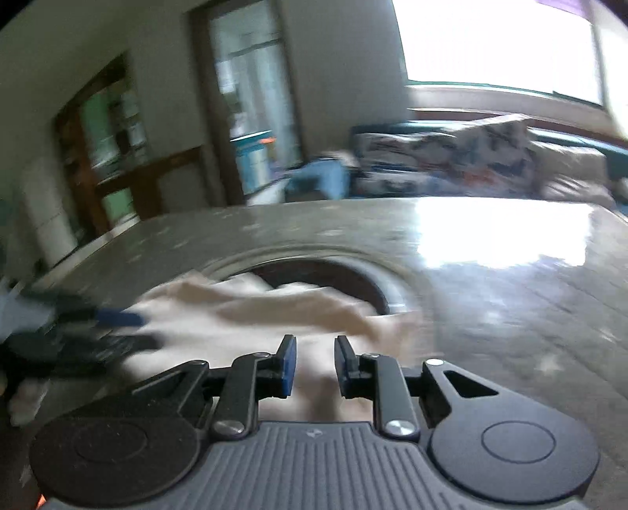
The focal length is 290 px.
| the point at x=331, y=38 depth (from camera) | 150.6 centimeters |
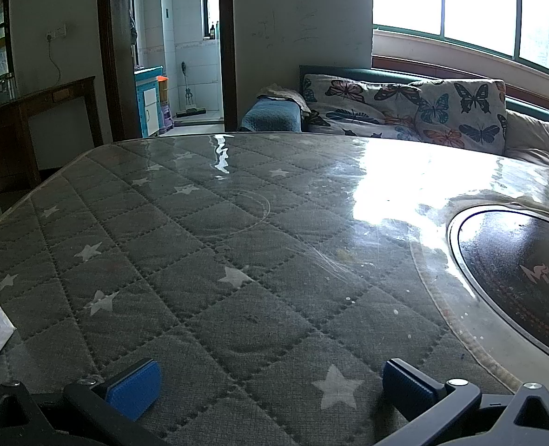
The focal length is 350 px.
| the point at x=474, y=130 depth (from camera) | 159.8 centimeters |
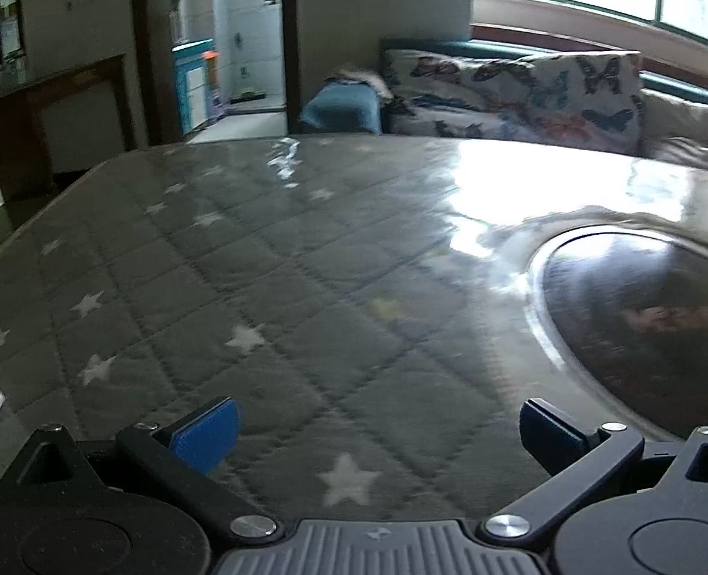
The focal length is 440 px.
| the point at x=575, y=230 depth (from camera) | 32.4 centimeters |
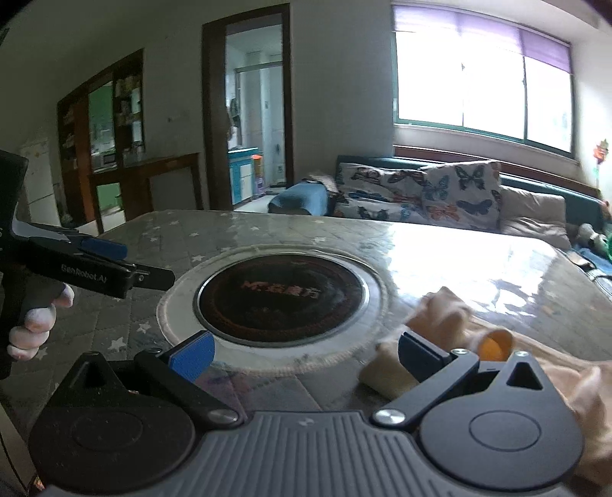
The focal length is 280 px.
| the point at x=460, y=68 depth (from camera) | 195.1 centimeters |
